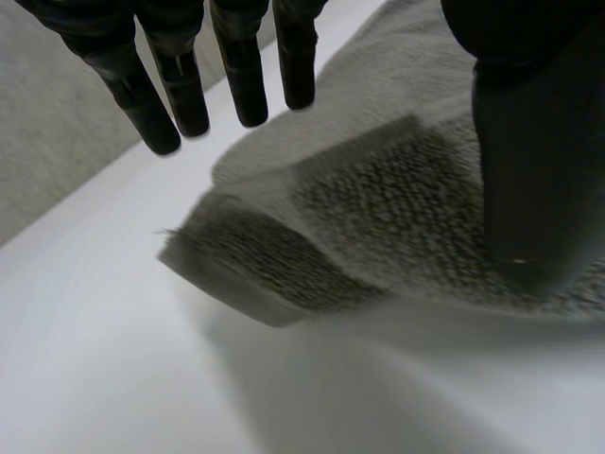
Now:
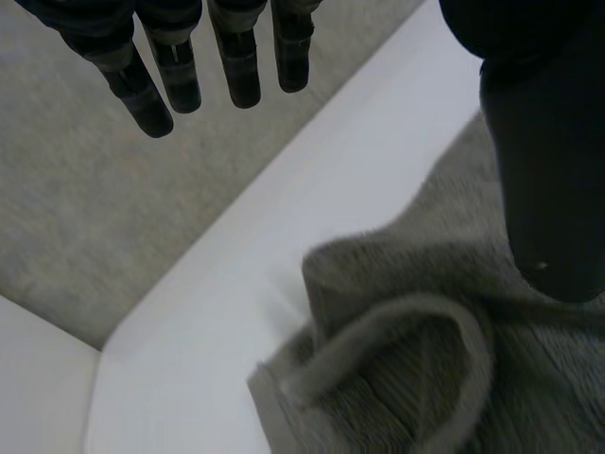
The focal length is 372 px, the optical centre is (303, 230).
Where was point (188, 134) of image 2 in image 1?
[60, 81]
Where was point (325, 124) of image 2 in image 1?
[216, 97]
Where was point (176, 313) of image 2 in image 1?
[24, 272]
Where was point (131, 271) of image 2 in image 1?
out of view
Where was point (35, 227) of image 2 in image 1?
out of view
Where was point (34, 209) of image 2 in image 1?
out of view
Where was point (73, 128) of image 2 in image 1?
out of view
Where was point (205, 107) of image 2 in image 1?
hidden
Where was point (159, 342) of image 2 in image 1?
out of view
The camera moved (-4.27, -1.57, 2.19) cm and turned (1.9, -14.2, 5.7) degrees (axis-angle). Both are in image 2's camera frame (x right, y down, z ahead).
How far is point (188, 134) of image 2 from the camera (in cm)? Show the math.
Match in image 1: (60, 81)
Lens distortion: small
Corrected for the turn = (60, 81) rotated by (-1.9, 14.2, -5.7) degrees = (166, 129)
Shift in x = 166 - 188 = -22 px
Pixels from centre = 166 - 303 = -137 px
Depth = (focal length × move right - pixels from centre × move ahead) / shift = (372 × (-4.27) - (-137) × 2.19) / (-22) = (-1588.44 - (-300.03)) / (-22) = -1288.41 / (-22) = 58.6 cm
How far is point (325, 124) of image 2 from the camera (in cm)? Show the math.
Match in image 1: (216, 97)
Lens distortion: small
Corrected for the turn = (216, 97) rotated by (-1.9, 14.2, -5.7) degrees = (298, 119)
Shift in x = 298 - 325 = -27 px
Pixels from centre = 298 - 303 = -5 px
Depth = (focal length × move right - pixels from centre × move ahead) / shift = (372 × (-4.27) - (-5) × 2.19) / (-27) = (-1588.44 - (-10.95)) / (-27) = -1577.49 / (-27) = 58.4 cm
